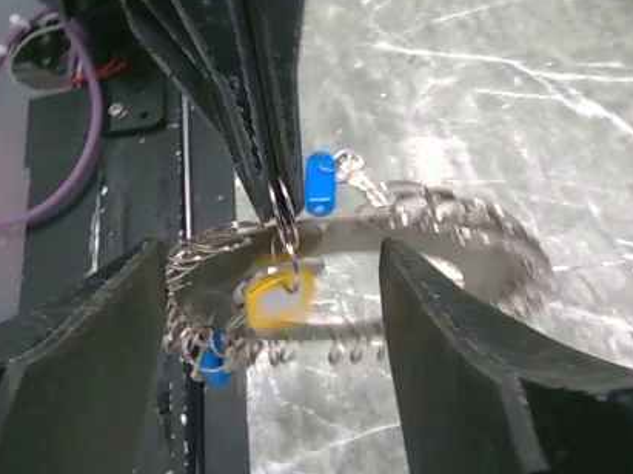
what sideways move puts the gripper in line with the blue key at (319,171)?
A. 2.4 centimetres right B. 2.4 centimetres left
-> A
How much more must the gripper move forward for its fingers to be level with the blue key at (319,171)?
A. 12.9 centimetres B. 20.0 centimetres
-> B
I need to know whether the yellow key at (274,307) is less than 8.8 centimetres from the hand's fingertips.
A. Yes B. No
-> A
